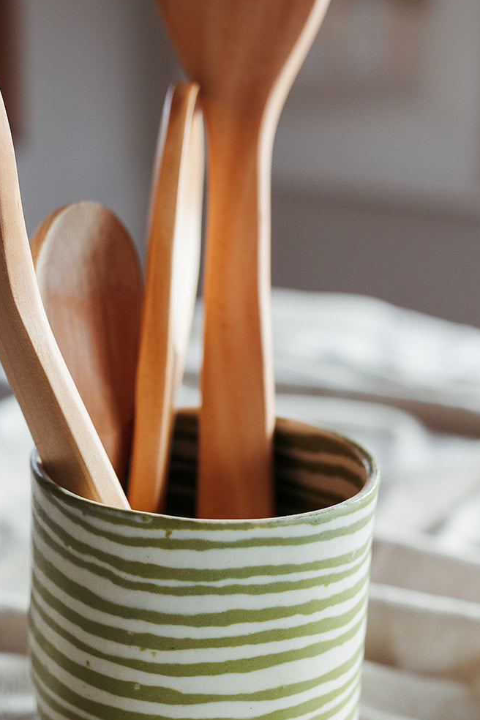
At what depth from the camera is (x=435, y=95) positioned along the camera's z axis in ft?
6.69

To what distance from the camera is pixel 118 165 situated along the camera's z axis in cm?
236

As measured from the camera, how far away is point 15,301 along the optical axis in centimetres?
23

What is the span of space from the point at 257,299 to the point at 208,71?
3.1 inches

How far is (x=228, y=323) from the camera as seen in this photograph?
0.33 meters

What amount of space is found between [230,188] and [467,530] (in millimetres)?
332

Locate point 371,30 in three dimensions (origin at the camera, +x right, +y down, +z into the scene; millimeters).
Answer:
(283, -711, 2102)

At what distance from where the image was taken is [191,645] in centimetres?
24

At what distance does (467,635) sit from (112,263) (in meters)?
0.24

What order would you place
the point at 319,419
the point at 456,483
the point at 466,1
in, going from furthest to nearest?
the point at 466,1 > the point at 319,419 > the point at 456,483

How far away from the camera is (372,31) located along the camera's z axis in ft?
6.90

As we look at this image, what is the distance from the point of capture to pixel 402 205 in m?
2.18

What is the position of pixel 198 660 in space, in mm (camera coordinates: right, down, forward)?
(-11, 77, 244)

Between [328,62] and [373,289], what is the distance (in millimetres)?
524

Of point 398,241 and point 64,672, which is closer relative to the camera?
point 64,672

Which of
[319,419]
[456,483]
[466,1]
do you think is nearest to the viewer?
[456,483]

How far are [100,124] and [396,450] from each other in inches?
68.7

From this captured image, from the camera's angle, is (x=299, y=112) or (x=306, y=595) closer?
(x=306, y=595)

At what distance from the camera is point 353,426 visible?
769 millimetres

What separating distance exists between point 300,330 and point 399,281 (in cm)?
126

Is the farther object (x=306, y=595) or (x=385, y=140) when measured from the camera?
(x=385, y=140)

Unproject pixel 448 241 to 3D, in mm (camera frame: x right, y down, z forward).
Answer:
(465, -262, 2159)

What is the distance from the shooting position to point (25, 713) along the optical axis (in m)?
0.39
